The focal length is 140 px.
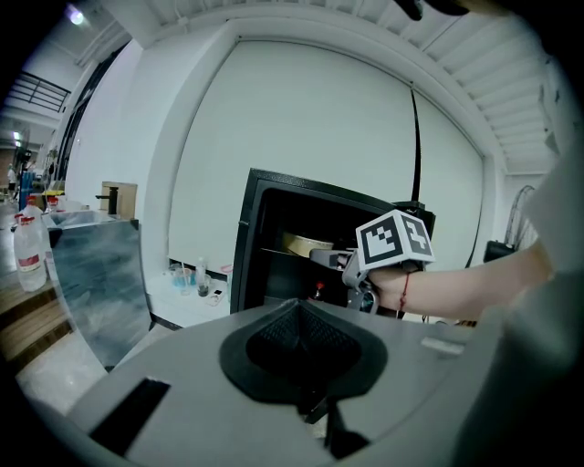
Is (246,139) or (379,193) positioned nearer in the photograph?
(246,139)

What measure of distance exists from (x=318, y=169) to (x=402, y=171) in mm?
652

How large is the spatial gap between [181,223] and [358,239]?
1.030 m

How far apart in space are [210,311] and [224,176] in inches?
31.92

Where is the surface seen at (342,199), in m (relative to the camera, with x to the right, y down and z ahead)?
(0.099, -0.066, 0.265)

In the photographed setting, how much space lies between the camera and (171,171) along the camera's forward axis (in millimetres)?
682

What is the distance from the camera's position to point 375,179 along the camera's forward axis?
2.631 feet

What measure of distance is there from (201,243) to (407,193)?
4.874 ft

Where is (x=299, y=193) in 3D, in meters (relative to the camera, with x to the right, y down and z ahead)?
(0.013, -0.075, 0.263)

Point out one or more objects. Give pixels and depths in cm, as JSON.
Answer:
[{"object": "white wall", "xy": [300, 137], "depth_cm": 74.1}]

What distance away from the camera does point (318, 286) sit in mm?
470

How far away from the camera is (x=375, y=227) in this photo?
16.9 centimetres

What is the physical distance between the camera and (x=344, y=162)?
2.547ft

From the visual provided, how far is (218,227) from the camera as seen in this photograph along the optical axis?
2.595 feet

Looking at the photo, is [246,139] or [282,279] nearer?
[282,279]

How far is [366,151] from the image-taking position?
0.772m

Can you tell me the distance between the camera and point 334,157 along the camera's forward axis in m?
0.769

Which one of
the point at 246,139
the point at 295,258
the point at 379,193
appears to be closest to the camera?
the point at 295,258
